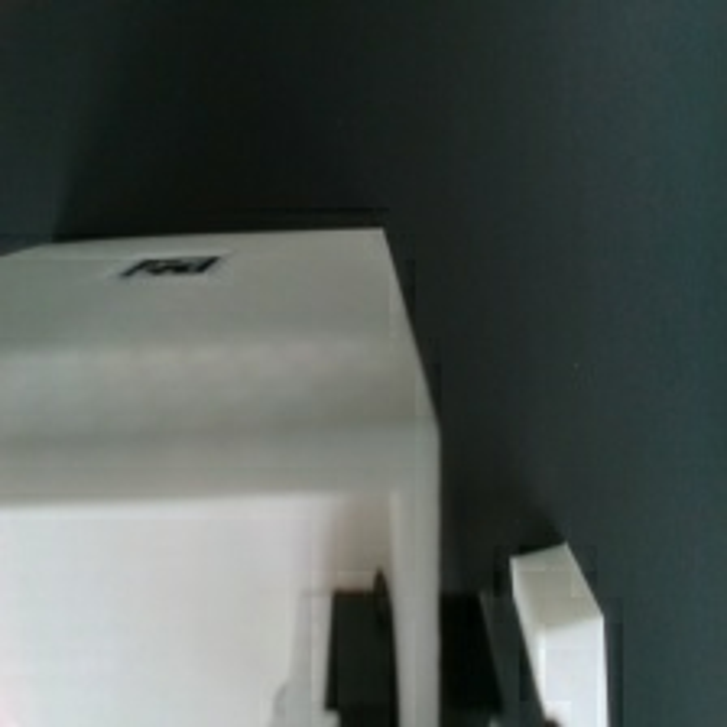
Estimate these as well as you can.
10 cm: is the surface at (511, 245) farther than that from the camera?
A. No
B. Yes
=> B
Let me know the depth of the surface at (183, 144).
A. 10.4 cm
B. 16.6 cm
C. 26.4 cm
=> B
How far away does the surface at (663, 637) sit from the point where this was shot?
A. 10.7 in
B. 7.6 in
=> B
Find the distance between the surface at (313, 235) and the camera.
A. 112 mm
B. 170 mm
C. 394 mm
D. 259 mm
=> B
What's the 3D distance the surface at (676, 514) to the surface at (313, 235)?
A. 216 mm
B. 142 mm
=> B
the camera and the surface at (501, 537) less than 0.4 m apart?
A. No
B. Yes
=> B
